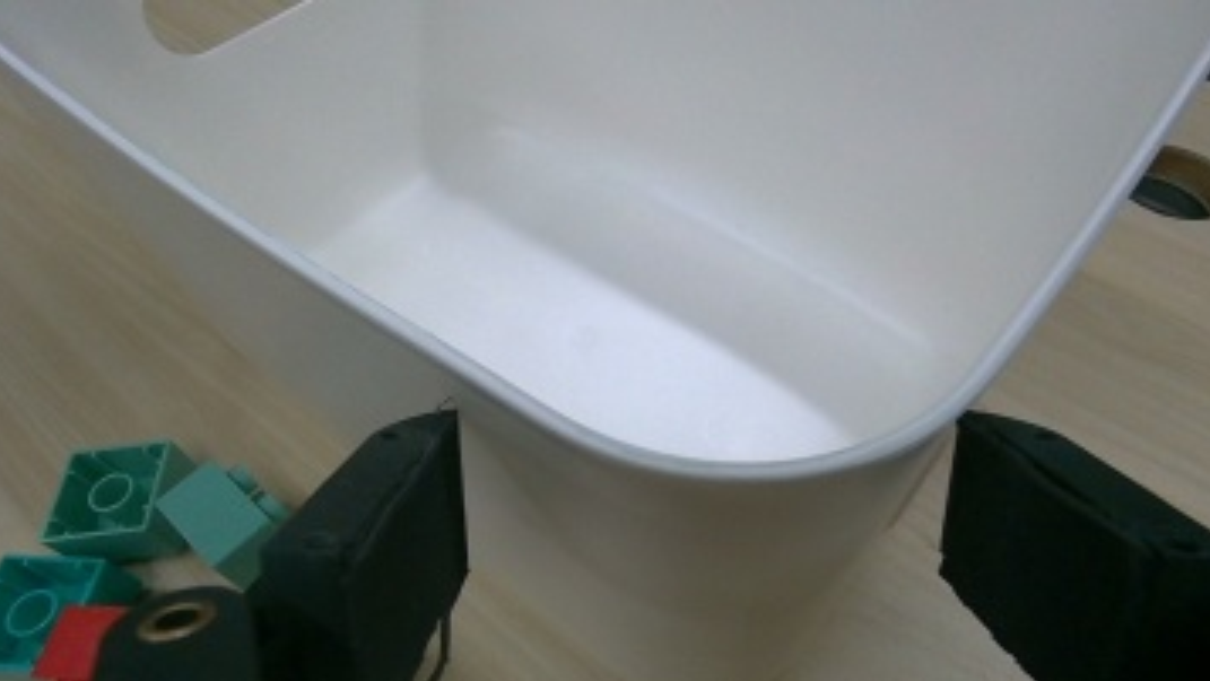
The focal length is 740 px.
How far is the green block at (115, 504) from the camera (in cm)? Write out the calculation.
True size ≈ 3.5 cm
Edge pixels: (111, 557), (121, 449)
Size in the image = √((121 - 111)² + (557 - 449)²) = 108 px
Depth = focal length × true size / size in the image = 740 × 3.5 / 108 = 24.0 cm
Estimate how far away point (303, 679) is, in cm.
6.6
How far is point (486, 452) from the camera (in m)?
0.098
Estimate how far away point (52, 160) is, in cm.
35.2
